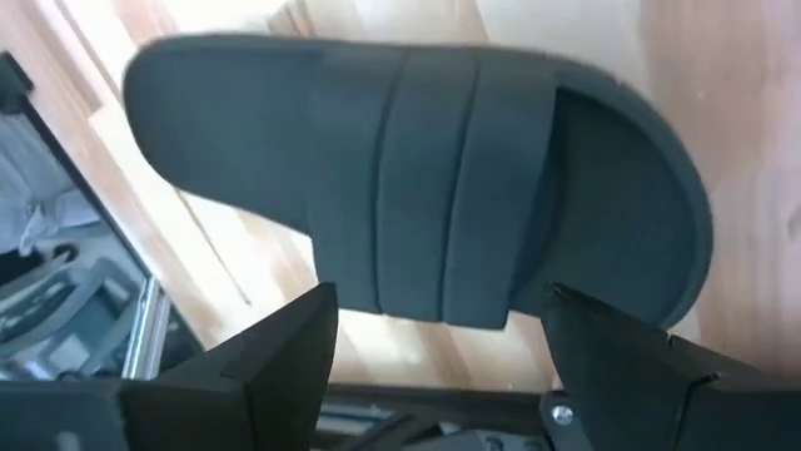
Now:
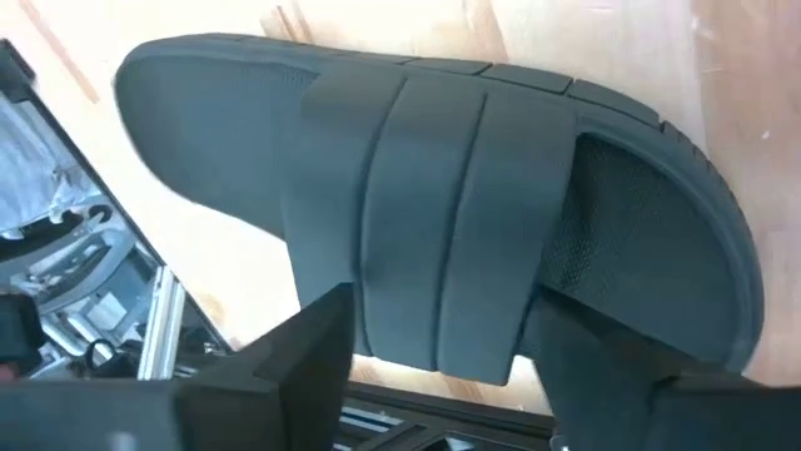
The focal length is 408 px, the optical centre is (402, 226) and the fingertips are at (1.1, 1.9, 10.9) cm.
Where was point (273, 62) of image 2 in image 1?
[283, 48]
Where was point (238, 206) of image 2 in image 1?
[243, 193]
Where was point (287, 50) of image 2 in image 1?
[295, 39]
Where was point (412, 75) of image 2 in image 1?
[414, 49]
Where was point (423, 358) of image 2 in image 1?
[430, 310]
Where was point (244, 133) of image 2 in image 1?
[250, 122]
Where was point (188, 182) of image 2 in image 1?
[191, 174]
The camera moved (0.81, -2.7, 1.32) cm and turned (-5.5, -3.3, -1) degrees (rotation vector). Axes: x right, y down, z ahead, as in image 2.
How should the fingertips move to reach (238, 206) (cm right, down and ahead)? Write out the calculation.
Same point in image 1: (243, 193)
Lens distortion: small
With the camera's turn undone = (243, 193) rotated by (5.5, 3.3, 1) degrees = (269, 152)
Parallax in y = 152 - 206 = -54 px
Pixels from centre = 152 - 226 = -74 px
Depth = (focal length * move down - pixels from centre * move ahead) / parallax = (408 * (-2.7) - (-74) * 1.32) / (-54) = (-1101.6 - (-97.68)) / (-54) = -1003.92 / (-54) = 18.6 cm
Right of the camera = (x - centre x) * depth / focal length = (238 - 402) * 18.6 / 408 = -7.5 cm
Down from the camera = (y - centre y) * depth / focal length = (206 - 226) * 18.6 / 408 = -0.9 cm
From the fingertips = (right, down, depth) - fingertips = (-7.5, -0.9, 18.6) - (1.1, 1.9, 10.9) = (-8.6, -2.8, 7.7) cm
If I closed now, would that point be between the fingertips? no
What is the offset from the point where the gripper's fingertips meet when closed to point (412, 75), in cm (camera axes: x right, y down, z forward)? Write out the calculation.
Same point in image 1: (414, 49)
Lens distortion: small
With the camera's turn undone = (414, 49) rotated by (5.5, 3.3, 1) degrees = (442, 0)
Parallax in y = 0 - 75 = -75 px
Pixels from centre = 0 - 226 = -226 px
Depth = (focal length * move down - pixels from centre * move ahead) / parallax = (408 * (-2.7) - (-226) * 1.32) / (-75) = (-1101.6 - (-298.32)) / (-75) = -803.28 / (-75) = 10.7 cm
Right of the camera = (x - centre x) * depth / focal length = (412 - 402) * 10.7 / 408 = 0.3 cm
Down from the camera = (y - centre y) * depth / focal length = (75 - 226) * 10.7 / 408 = -4.0 cm
From the fingertips = (right, down, depth) - fingertips = (0.3, -4.0, 10.7) - (1.1, 1.9, 10.9) = (-0.8, -5.9, -0.2) cm
If I closed now, would that point be between the fingertips? no
